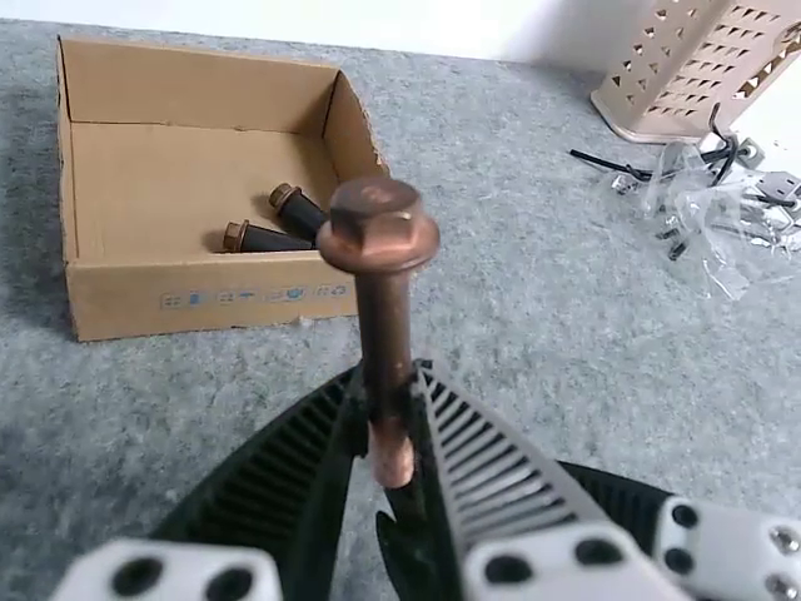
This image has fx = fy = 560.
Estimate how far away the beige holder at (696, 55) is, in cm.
49.8
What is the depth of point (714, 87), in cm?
49.9
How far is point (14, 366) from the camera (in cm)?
22.4
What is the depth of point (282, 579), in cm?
7.6
